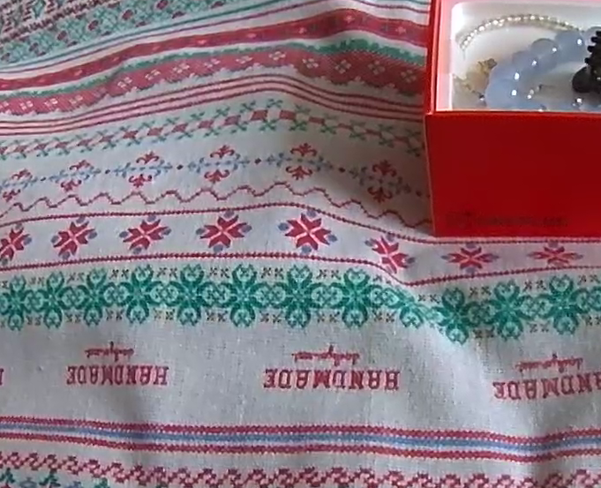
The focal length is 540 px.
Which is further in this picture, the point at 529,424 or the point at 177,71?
the point at 177,71

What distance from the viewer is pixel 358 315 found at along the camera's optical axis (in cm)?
19.9

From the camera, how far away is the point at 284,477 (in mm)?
179

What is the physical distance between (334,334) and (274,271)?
0.028m

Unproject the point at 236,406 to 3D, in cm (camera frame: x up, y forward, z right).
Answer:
(-4.8, 19.3, -2.0)

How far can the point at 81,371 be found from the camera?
0.698 ft

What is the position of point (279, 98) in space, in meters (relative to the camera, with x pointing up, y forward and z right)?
(0.059, 0.260, -0.010)

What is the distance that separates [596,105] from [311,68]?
126 mm

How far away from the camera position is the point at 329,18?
29.5 centimetres

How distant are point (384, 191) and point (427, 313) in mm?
54

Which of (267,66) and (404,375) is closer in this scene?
(404,375)

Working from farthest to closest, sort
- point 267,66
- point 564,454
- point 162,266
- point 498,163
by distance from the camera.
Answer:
point 267,66
point 162,266
point 498,163
point 564,454

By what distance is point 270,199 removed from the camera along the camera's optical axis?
0.225 meters

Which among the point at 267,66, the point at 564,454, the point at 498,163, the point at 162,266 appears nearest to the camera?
the point at 564,454

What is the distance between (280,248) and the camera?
21.1 cm

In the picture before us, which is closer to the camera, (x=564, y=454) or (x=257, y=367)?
(x=564, y=454)

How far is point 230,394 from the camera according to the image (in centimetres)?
19.5

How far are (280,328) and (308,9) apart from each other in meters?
0.172

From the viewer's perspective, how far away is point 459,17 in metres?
0.241

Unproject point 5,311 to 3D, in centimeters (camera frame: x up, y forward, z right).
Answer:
(-2.1, 22.8, -11.3)

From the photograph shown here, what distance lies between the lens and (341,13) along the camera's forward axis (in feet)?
0.958

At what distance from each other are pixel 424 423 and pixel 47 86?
0.871 feet

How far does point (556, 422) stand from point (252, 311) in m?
0.100
